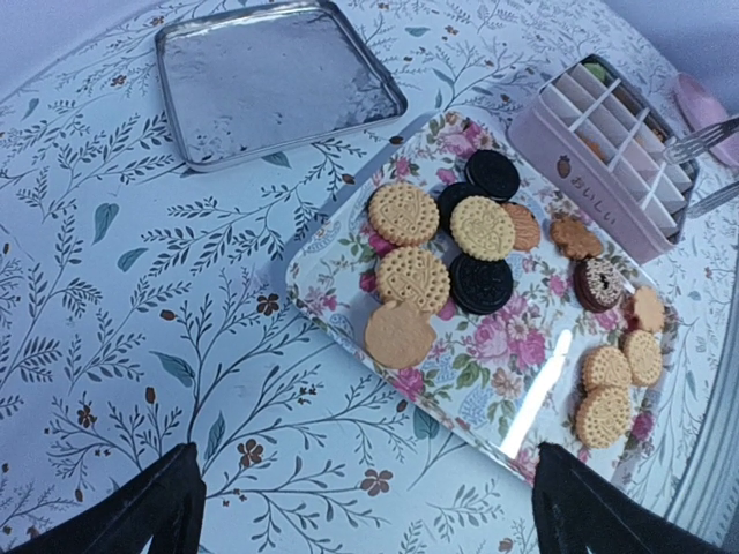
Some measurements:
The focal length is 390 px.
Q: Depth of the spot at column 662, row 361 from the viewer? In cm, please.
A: 26.6 centimeters
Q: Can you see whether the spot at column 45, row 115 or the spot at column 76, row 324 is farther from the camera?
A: The spot at column 45, row 115
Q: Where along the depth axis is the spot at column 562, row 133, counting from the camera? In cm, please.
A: 27.7 centimeters
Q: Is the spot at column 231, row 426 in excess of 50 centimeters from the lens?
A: No
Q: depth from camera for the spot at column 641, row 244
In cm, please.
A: 27.8 centimeters
